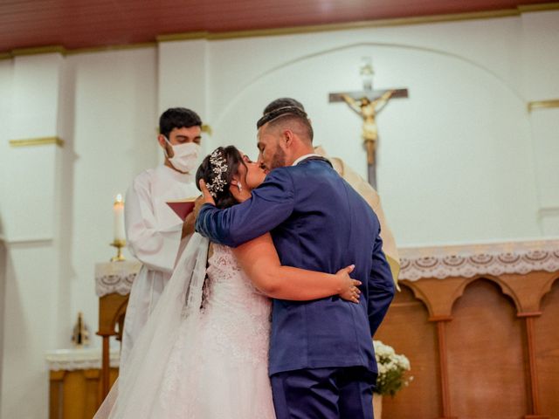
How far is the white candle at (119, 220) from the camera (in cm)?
586.3
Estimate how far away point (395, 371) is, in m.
4.582
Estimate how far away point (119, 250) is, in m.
5.883
